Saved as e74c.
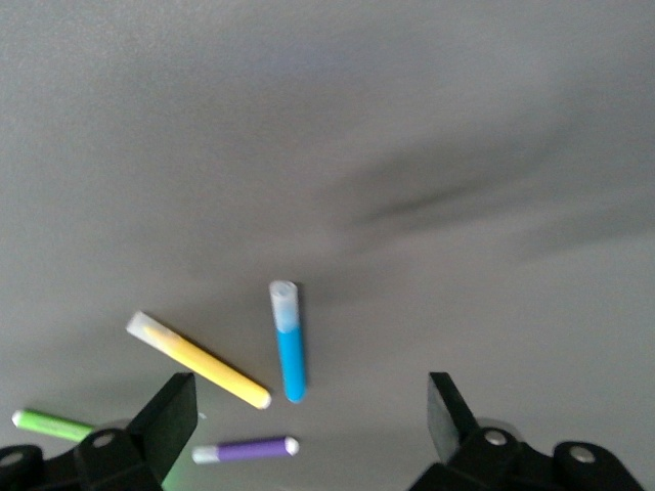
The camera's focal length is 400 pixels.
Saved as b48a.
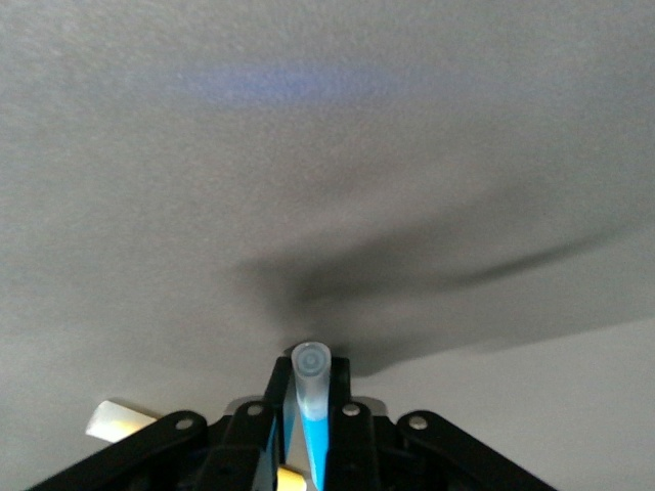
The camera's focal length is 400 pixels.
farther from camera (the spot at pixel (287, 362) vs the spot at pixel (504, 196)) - the spot at pixel (287, 362)
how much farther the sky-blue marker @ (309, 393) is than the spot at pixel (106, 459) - 4.6 centimetres
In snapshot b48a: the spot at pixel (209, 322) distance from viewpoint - 13.8 centimetres
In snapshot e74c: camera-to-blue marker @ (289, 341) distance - 26.3 centimetres
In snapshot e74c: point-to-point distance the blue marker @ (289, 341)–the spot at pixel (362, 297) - 6.0 centimetres
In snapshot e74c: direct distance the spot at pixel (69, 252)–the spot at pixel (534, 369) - 31.8 centimetres
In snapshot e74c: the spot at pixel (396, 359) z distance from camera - 28.5 centimetres
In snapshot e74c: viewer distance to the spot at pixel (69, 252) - 23.9 centimetres
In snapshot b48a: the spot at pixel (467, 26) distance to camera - 7.5 centimetres
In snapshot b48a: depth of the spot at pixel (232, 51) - 7.9 centimetres
